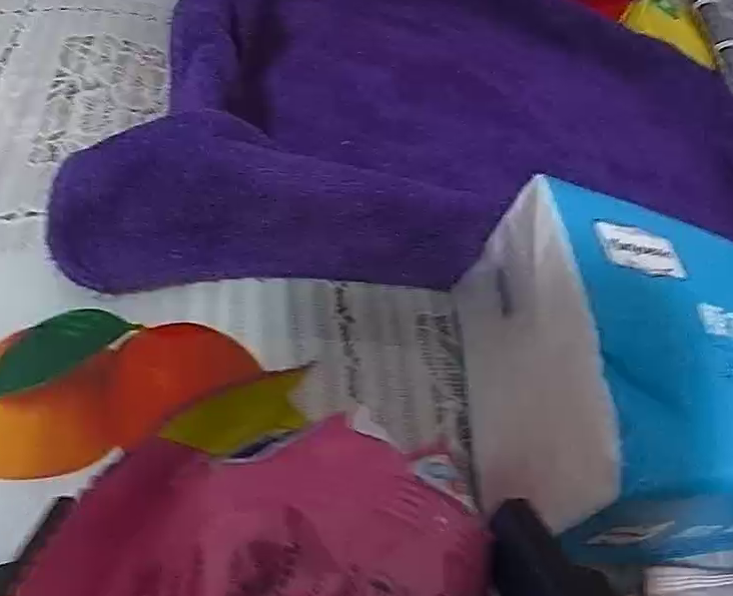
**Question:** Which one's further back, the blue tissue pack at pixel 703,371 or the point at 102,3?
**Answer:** The point at 102,3.

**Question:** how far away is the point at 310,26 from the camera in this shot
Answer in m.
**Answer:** About 0.265m.

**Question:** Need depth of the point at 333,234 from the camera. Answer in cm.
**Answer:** About 17.0cm.

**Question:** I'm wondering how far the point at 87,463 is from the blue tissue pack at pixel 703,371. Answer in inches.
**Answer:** About 5.7in.

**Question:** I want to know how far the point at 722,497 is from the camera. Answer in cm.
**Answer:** About 12.1cm.

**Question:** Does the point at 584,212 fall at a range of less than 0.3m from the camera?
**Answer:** Yes.

